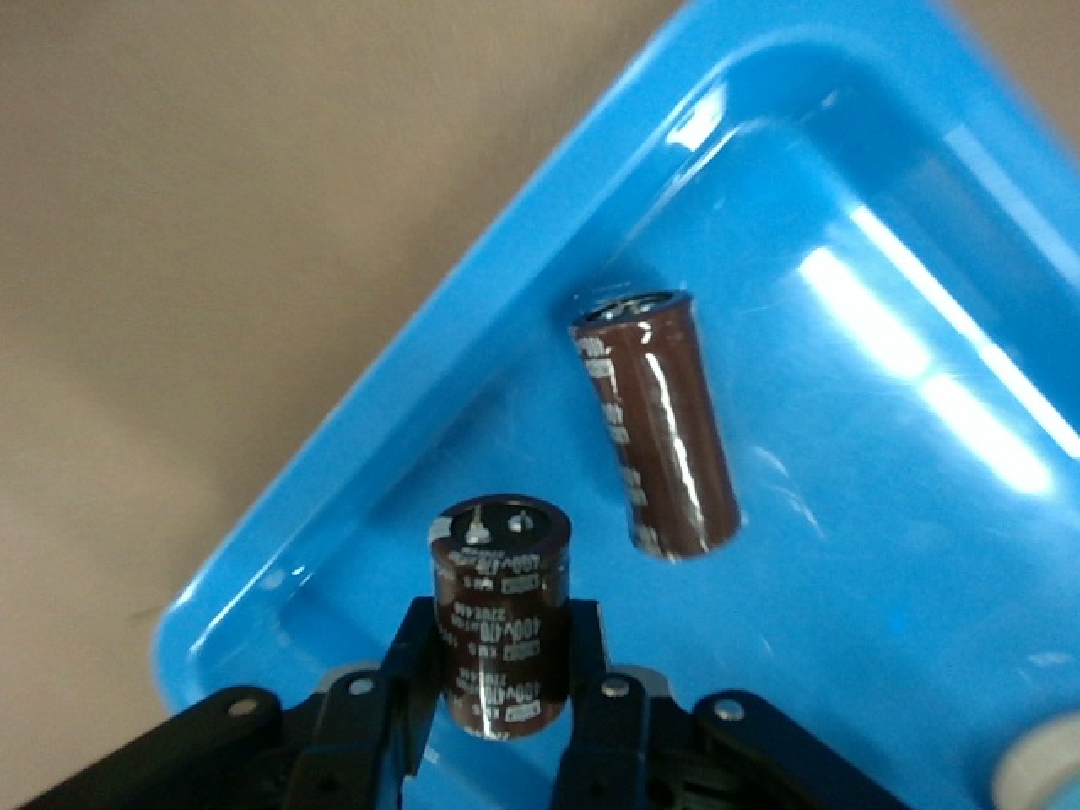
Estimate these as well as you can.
Input: Can I get the width of the upright brown capacitor?
[1] 1.3 cm [2] 5.7 cm [3] 2.7 cm
Output: [3] 2.7 cm
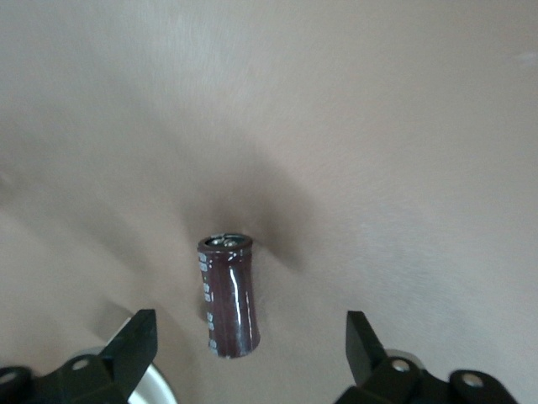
Input: Can I get the width of the dark maroon capacitor?
[1] 1.4 cm [2] 2.5 cm
Output: [2] 2.5 cm
